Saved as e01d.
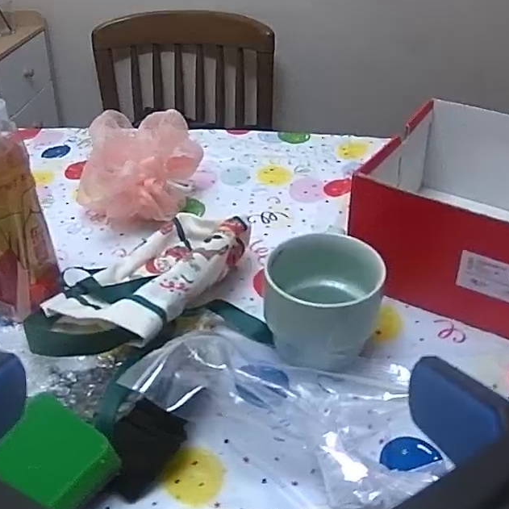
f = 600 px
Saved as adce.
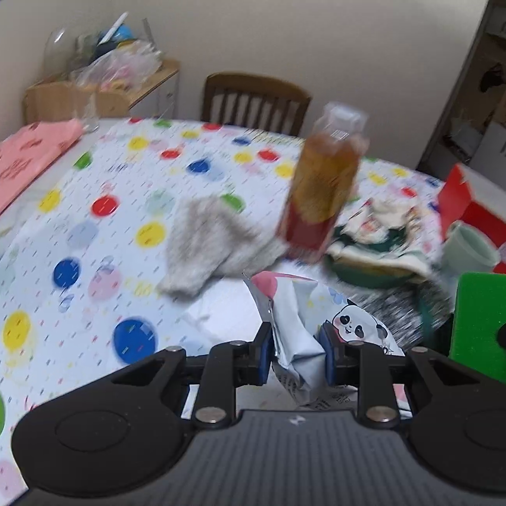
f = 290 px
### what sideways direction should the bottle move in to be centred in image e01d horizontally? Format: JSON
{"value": "right"}

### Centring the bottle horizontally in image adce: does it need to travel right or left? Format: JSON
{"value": "left"}

